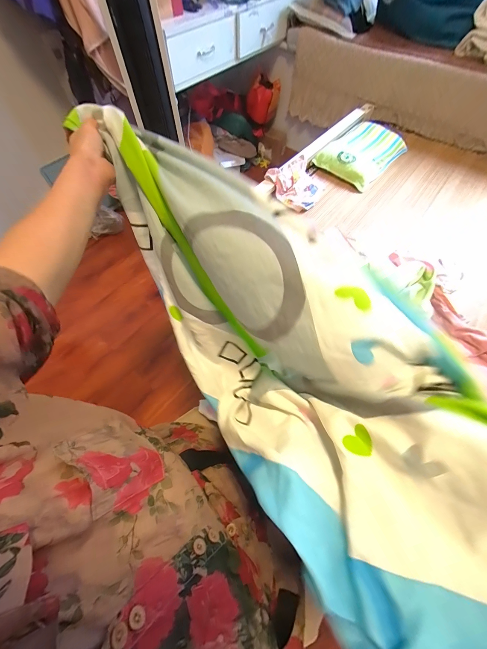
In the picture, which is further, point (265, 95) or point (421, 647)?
point (265, 95)

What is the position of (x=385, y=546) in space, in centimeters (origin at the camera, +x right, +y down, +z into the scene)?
(13.3, 20.8, 23.6)

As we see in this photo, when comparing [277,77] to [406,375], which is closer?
[406,375]

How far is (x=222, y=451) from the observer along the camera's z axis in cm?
49.2

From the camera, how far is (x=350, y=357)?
0.881 feet

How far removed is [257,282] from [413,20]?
1845 mm

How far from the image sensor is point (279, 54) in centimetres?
144.3

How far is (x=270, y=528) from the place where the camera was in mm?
464

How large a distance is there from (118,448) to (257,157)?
2.080 metres

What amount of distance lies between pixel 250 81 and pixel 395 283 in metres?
1.584

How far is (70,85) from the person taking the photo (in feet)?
4.109

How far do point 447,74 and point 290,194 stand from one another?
960 millimetres

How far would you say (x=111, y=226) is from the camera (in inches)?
57.74

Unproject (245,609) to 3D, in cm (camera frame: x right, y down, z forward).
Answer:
(0.2, 24.7, 21.7)

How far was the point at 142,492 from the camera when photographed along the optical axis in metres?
0.241

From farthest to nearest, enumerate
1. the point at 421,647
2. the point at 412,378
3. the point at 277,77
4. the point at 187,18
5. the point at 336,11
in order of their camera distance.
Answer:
1. the point at 277,77
2. the point at 336,11
3. the point at 187,18
4. the point at 412,378
5. the point at 421,647

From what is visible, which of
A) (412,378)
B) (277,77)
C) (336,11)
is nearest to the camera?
(412,378)

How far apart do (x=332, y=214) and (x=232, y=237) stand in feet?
2.837

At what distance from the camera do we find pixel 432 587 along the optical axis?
21.2cm

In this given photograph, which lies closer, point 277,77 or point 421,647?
point 421,647

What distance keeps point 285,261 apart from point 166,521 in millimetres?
296

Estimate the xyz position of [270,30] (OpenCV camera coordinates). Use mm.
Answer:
(140, -1525, 1301)

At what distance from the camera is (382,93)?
129.5cm
